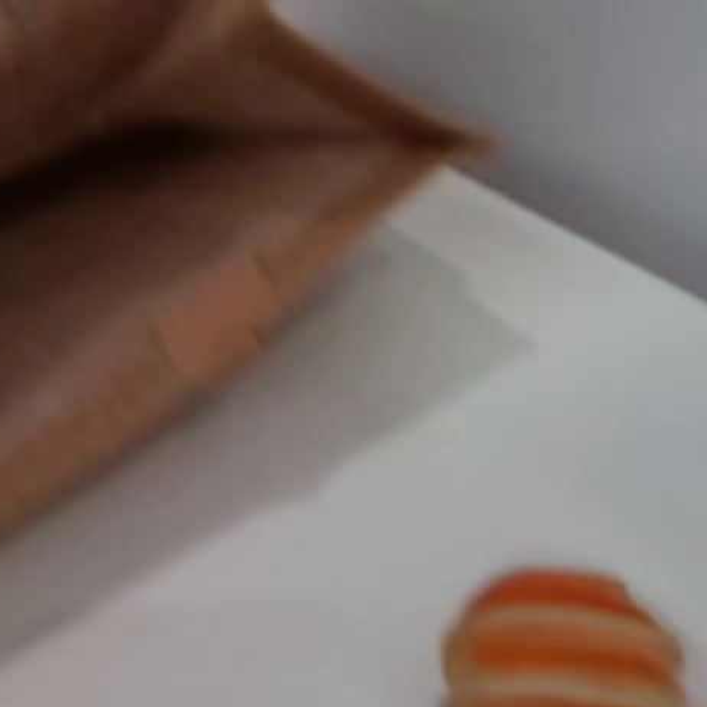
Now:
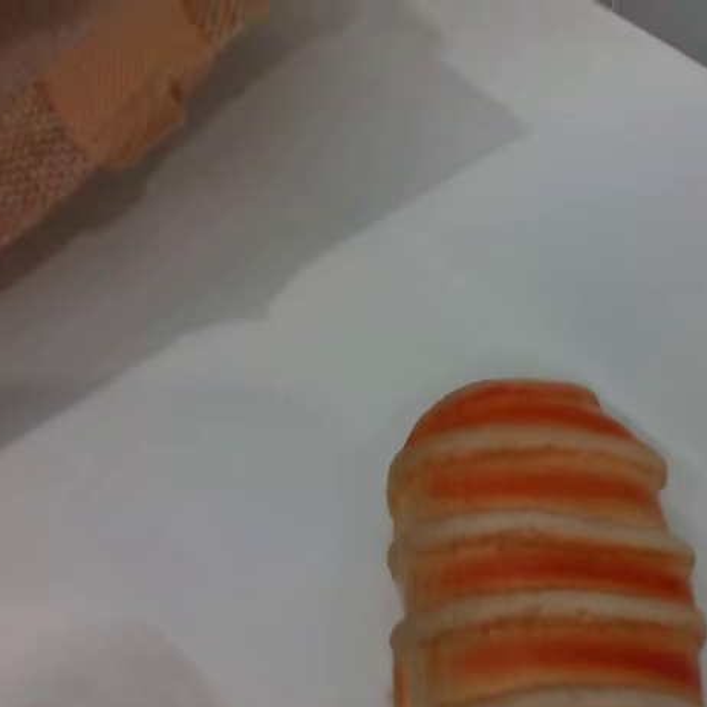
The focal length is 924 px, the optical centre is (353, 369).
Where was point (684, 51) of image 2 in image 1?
[672, 276]
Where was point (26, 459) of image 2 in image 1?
[124, 620]
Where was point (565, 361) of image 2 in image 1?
[570, 535]
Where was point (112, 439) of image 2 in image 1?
[193, 603]
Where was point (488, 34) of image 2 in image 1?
[503, 270]
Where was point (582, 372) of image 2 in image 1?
[585, 544]
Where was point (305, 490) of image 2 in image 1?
[350, 645]
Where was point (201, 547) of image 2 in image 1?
[263, 694]
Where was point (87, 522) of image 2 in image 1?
[171, 673]
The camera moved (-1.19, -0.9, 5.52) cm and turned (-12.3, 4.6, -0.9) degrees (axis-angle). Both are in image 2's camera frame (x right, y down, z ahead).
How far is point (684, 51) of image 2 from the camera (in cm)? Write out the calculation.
In image 1: (672, 276)
Lens distortion: small
With the camera's turn undone = (672, 276) rotated by (12.3, -4.6, 0.9) degrees = (606, 78)
Disparity in x = 606 - 684 = -78 px
Pixels from centre = 606 - 353 = 253 px
Depth = (focal length * move right - pixels from centre * move ahead) / disparity = (924 * (-1.19) - 253 * 5.52) / (-78) = (-1099.56 - 1396.56) / (-78) = -2496.12 / (-78) = 32.0 cm
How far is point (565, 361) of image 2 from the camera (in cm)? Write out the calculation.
In image 1: (570, 535)
Lens distortion: small
With the camera's turn undone = (570, 535) rotated by (12.3, -4.6, 0.9) degrees = (489, 336)
Disparity in x = 489 - 565 = -76 px
Pixels from centre = 489 - 353 = 136 px
Depth = (focal length * move right - pixels from centre * move ahead) / disparity = (924 * (-1.19) - 136 * 5.52) / (-76) = (-1099.56 - 750.72) / (-76) = -1850.28 / (-76) = 24.3 cm
